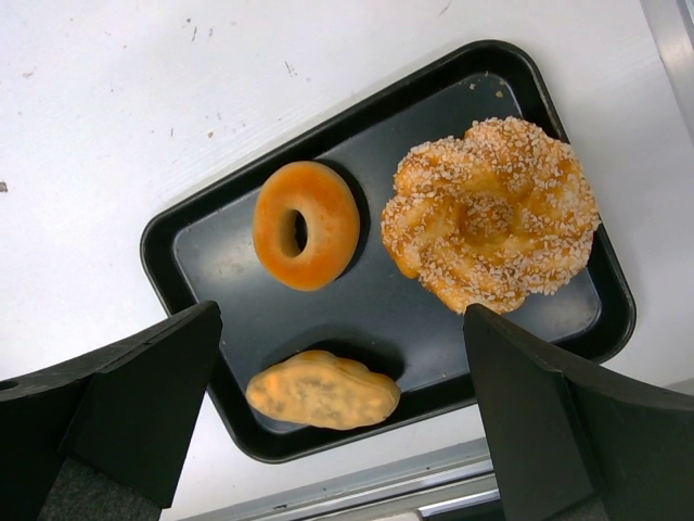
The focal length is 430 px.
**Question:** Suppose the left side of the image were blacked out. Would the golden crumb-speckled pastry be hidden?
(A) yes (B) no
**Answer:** (B) no

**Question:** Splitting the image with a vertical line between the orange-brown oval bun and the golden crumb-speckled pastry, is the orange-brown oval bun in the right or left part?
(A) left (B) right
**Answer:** (A) left

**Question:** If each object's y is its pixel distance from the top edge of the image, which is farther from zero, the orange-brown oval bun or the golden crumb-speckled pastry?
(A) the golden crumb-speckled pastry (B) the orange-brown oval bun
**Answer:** (B) the orange-brown oval bun

